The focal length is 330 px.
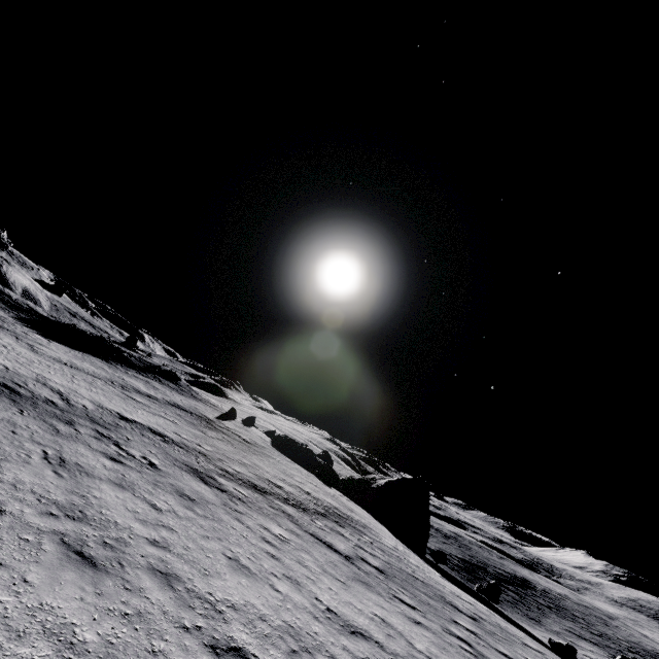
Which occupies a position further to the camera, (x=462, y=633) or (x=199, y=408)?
(x=199, y=408)

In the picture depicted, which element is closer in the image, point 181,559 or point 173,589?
point 173,589

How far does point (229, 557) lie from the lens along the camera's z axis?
9070 millimetres

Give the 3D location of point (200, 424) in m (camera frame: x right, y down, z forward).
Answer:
(-11.21, 8.27, 28.59)

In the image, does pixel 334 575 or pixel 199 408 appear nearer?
pixel 334 575

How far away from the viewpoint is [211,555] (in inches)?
343

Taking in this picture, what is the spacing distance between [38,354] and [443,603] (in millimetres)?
29056

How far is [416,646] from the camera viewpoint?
9.54m

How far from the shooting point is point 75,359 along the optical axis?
97.4ft

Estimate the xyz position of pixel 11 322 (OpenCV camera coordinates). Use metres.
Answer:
(-31.09, -0.66, 32.25)

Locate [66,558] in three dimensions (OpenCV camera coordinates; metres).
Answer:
(-4.80, 4.18, 6.01)

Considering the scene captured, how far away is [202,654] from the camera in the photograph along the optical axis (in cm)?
548

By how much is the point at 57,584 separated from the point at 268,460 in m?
23.4

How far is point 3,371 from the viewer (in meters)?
15.3

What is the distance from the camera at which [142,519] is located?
343 inches

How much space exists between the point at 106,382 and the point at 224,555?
23.0 m

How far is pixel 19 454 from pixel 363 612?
35.2 ft

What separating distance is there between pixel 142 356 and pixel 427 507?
1770 inches

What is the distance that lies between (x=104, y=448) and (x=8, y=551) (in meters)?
7.45

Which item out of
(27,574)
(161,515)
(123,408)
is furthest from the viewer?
(123,408)

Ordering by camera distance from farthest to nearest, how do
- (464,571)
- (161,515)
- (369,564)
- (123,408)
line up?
1. (464,571)
2. (123,408)
3. (369,564)
4. (161,515)

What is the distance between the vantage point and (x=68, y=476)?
8.94 meters

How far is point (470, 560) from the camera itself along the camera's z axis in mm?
58469
